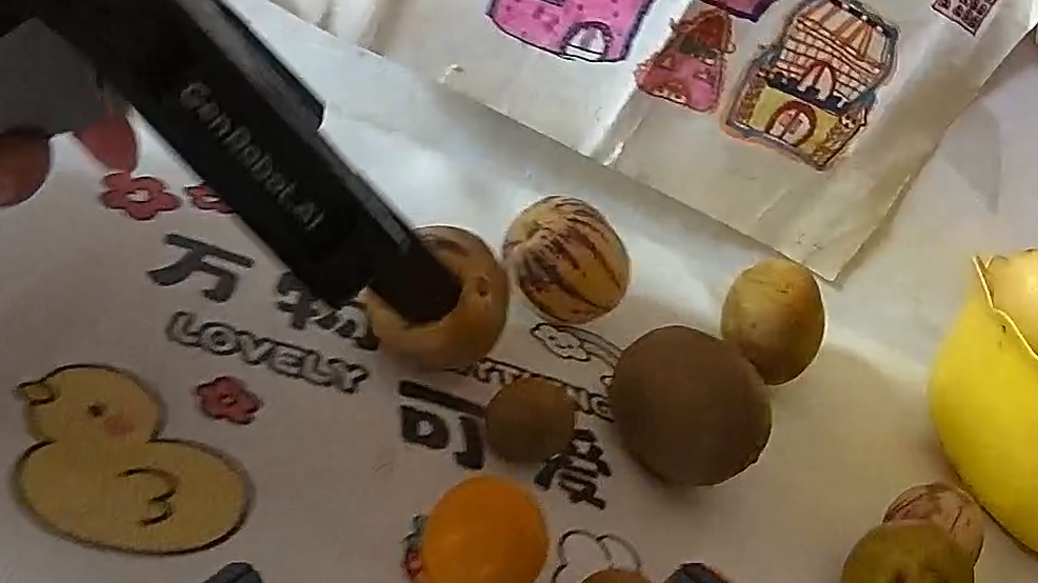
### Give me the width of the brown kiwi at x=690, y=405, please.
2.1 in

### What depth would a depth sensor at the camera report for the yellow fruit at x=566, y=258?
11.5 in

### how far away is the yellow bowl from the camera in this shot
13.3 in

